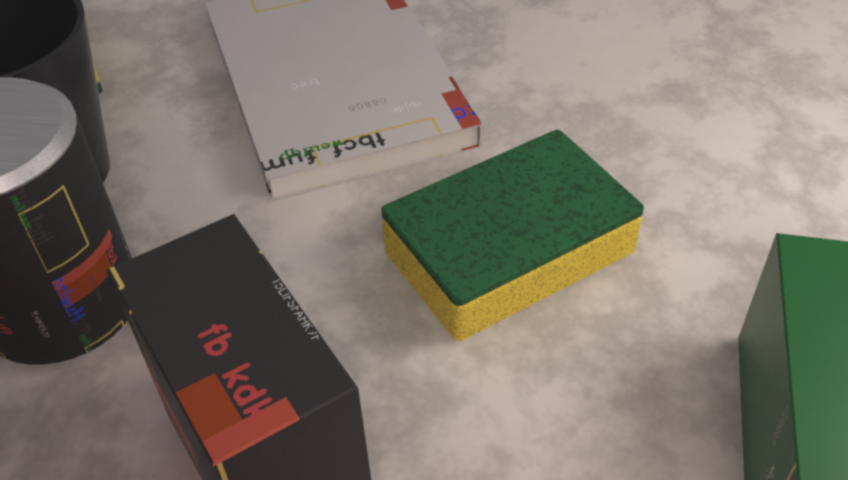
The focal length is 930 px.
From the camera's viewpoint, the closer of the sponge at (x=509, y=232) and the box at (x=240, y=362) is the box.
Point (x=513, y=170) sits 0.449m from the camera.
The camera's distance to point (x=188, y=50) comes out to 0.579m.
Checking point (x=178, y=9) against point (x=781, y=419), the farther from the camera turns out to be point (x=178, y=9).
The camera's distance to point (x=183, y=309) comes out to 0.312m.
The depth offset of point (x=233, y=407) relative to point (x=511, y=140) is -0.228m.
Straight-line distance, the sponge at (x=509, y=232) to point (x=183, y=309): 0.164m.
